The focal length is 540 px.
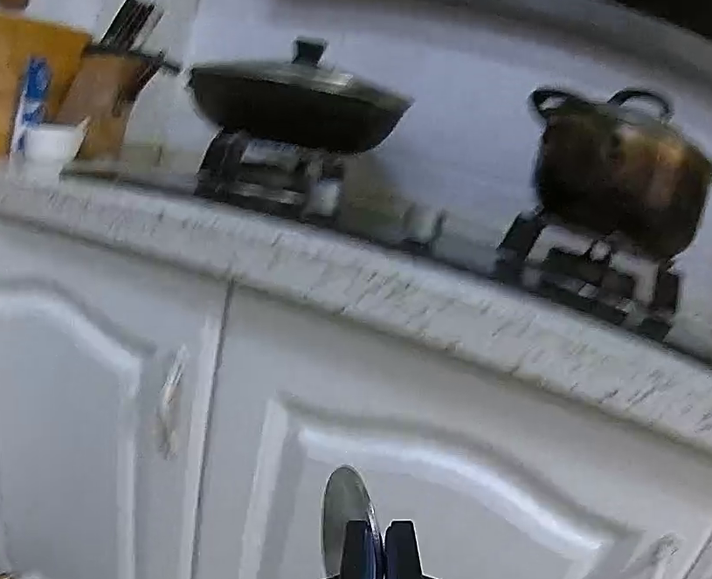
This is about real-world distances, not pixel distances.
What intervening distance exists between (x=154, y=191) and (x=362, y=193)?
1.700 feet

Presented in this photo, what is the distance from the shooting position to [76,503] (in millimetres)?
555

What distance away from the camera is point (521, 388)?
365mm

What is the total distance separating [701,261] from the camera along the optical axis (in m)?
0.793

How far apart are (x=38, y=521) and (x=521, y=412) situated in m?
0.648

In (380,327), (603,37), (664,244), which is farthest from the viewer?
(603,37)

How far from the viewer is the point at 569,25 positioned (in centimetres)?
79.3

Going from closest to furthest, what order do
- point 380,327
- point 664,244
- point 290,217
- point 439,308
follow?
point 439,308 → point 380,327 → point 290,217 → point 664,244

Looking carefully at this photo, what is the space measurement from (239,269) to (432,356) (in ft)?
0.521

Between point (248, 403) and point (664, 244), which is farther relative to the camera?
point (664, 244)

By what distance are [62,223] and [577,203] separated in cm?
53.4

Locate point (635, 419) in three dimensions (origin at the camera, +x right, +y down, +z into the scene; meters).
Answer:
(0.188, 0.080, 0.320)

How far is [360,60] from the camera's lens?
95.7 centimetres

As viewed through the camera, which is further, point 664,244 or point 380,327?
point 664,244

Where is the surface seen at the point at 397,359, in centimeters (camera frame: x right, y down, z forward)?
(3.1, 5.2, 39.6)

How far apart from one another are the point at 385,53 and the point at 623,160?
0.569m

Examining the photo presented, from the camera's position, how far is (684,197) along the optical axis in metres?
0.521

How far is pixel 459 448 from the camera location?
0.390 meters

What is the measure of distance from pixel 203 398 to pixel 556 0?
782 millimetres

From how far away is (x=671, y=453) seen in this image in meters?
0.330

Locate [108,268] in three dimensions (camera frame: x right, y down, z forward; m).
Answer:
(-0.237, -0.029, 0.483)

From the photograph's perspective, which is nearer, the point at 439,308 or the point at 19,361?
the point at 439,308

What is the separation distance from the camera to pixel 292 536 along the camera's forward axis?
45.1cm
